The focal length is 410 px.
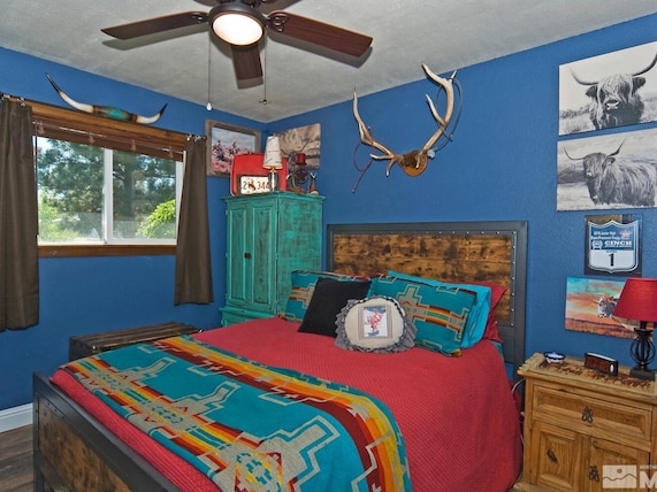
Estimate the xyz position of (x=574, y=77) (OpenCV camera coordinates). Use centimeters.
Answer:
(146, -100, 245)

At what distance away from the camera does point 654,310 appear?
75.3 inches

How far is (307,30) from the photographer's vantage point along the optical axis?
6.05 ft

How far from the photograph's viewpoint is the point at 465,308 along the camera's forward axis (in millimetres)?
2317

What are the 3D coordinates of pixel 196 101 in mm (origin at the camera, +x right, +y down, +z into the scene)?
(-1209, -1319, 3788)

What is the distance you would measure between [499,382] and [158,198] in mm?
3064

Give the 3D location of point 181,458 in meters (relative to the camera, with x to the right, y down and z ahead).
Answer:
(-0.43, 0.63, 1.22)

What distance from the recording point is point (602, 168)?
2.36 meters

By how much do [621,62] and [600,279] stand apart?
1.22 m

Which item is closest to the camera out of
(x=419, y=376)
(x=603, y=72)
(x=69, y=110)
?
(x=419, y=376)

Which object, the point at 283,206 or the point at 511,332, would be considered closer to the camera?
the point at 511,332

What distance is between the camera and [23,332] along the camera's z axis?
2.93m

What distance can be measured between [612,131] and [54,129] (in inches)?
144

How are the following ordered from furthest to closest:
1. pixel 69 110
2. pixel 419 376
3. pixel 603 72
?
pixel 69 110
pixel 603 72
pixel 419 376

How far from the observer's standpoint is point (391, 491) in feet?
4.57

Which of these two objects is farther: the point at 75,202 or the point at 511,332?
the point at 75,202

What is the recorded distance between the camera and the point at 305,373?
1.89 m

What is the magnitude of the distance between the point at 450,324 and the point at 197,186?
2556 mm

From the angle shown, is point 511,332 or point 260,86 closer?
point 511,332

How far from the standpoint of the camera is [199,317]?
3950 mm

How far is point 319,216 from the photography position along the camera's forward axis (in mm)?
3860

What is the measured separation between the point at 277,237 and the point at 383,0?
195cm

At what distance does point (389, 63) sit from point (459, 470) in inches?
99.2
